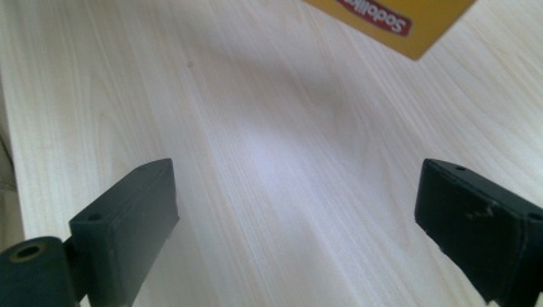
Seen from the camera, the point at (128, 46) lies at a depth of 24.5cm.
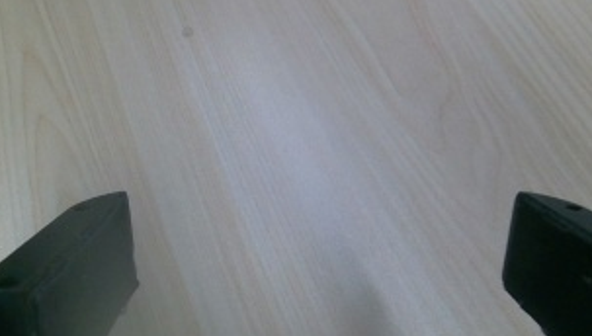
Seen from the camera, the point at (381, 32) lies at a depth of 21.6cm.
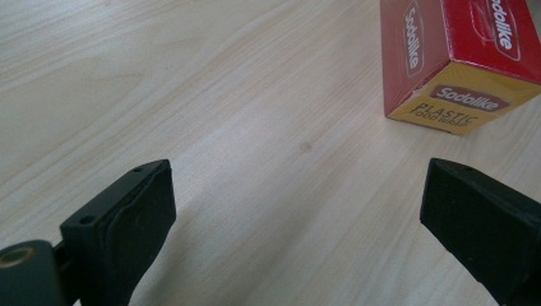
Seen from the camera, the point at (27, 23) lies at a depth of 14.1cm.
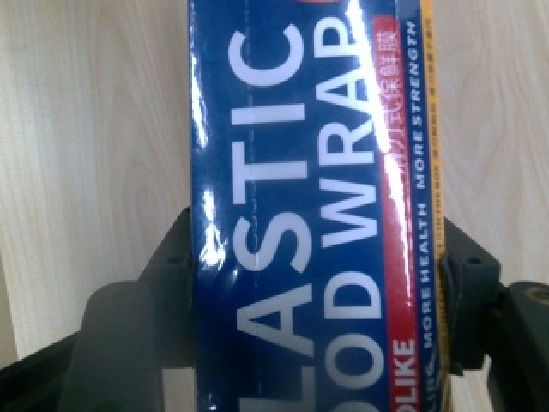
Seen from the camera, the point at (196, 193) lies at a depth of 6.0cm.
